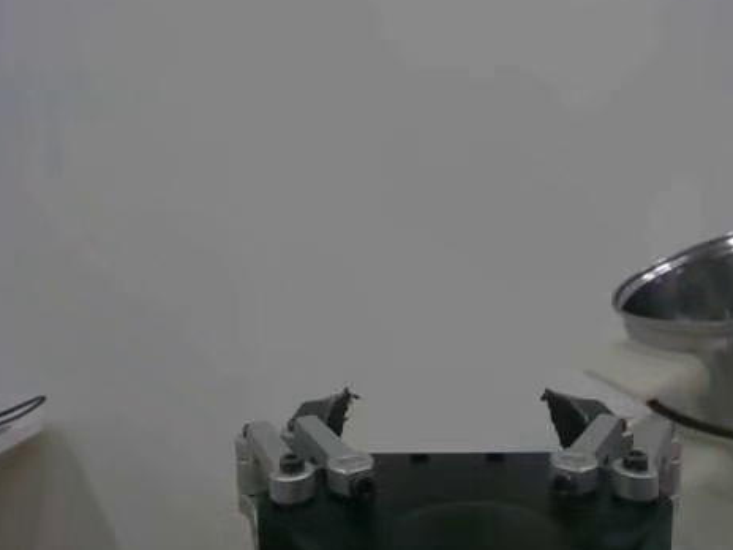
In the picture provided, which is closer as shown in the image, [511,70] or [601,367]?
[601,367]

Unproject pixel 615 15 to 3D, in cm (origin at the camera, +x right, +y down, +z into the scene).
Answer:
(30.6, -31.9, 61.7)

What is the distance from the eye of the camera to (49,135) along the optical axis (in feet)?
2.171

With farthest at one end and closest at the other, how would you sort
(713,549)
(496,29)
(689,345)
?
(496,29) → (713,549) → (689,345)

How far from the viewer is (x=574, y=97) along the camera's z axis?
0.628 meters

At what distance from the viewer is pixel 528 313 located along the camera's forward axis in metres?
0.655

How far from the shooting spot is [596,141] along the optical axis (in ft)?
2.072

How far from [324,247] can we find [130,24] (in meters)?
0.343

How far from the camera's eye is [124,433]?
0.696 meters

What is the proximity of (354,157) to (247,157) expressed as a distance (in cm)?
13.0

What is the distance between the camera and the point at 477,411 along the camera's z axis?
0.670 meters

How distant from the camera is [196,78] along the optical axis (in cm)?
64.7

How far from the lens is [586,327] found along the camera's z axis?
0.653 metres

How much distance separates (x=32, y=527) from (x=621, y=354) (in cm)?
77.1

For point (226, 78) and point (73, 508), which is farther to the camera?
point (73, 508)

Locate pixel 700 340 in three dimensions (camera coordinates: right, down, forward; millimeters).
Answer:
(198, 39, 289)

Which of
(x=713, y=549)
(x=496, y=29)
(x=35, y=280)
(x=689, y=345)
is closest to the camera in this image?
(x=689, y=345)

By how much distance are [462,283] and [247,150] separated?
30.9 centimetres

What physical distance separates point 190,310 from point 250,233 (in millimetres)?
124

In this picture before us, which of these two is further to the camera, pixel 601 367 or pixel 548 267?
pixel 548 267

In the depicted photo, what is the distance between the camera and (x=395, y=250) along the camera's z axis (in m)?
0.654

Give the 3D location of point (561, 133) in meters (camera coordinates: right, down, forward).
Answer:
(0.244, -0.176, 0.633)

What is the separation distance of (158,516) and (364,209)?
485 mm
